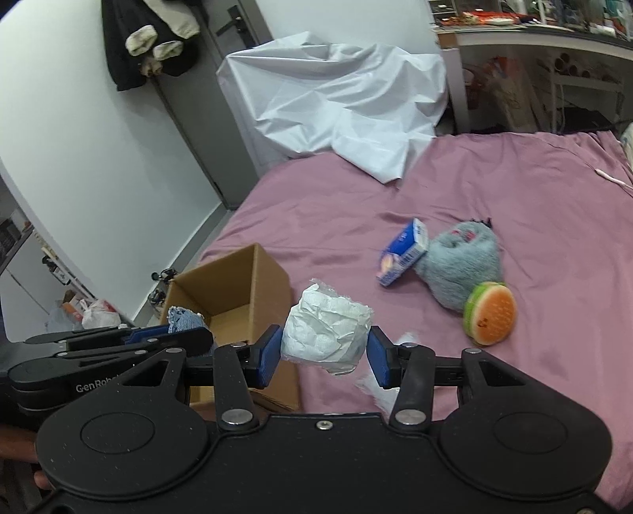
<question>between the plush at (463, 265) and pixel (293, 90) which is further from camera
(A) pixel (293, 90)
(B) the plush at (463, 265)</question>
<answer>A</answer>
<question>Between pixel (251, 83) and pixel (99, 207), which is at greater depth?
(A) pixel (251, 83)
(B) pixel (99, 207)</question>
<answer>B</answer>
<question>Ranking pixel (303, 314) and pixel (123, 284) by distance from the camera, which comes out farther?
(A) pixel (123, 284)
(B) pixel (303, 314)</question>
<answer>A</answer>
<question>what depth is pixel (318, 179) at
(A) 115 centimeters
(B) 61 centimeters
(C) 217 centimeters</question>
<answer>B</answer>
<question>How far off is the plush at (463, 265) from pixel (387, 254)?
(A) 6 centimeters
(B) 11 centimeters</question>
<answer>B</answer>
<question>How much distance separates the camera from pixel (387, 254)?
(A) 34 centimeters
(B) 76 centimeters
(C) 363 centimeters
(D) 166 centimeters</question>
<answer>A</answer>
